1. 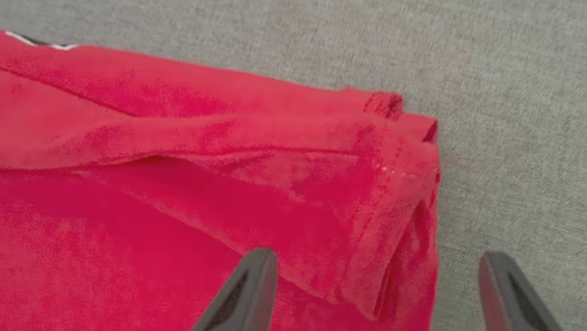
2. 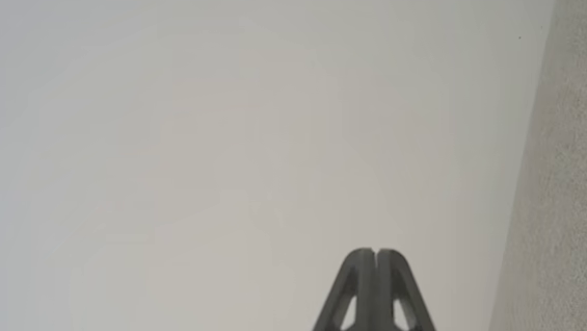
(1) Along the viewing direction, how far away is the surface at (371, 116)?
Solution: 57.1 centimetres.
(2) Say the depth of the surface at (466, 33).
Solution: 53.1 centimetres.
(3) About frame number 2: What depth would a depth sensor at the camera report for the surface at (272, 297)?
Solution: 67.0 centimetres.
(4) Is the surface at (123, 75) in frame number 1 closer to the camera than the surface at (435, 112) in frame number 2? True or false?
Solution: True.
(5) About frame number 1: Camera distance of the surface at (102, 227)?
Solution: 18.3 centimetres.
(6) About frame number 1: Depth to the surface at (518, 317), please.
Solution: 8.4 centimetres.
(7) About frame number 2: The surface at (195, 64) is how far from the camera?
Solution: 56.4 centimetres.
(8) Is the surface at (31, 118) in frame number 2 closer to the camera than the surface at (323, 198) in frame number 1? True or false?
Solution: False.
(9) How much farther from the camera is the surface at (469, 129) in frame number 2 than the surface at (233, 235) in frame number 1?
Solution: 40.8 centimetres.
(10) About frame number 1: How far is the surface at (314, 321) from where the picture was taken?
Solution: 15.8 centimetres.
